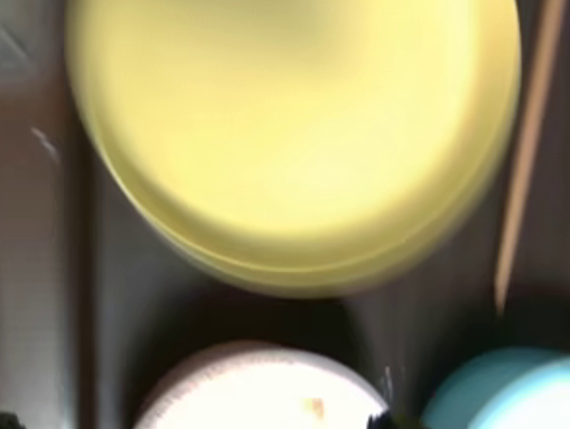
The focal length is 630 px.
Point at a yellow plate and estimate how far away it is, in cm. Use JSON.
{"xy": [293, 26], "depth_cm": 26.4}
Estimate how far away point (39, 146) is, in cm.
25.5
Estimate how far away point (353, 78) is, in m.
0.27
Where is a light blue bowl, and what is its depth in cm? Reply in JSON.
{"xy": [561, 420], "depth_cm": 31.3}
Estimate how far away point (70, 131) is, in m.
0.26
